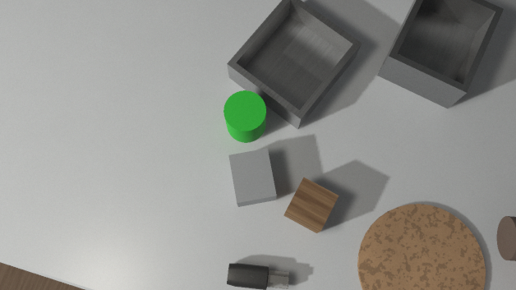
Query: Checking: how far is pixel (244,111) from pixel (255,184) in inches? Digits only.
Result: 2
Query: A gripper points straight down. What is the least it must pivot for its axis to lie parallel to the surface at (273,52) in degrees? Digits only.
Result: 90
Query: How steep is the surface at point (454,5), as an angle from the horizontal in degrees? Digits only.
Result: 90
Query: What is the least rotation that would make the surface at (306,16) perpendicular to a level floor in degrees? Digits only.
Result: 1
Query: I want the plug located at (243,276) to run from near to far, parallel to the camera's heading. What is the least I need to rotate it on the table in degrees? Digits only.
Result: 82
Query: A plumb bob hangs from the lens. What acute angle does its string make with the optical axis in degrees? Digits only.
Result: 13
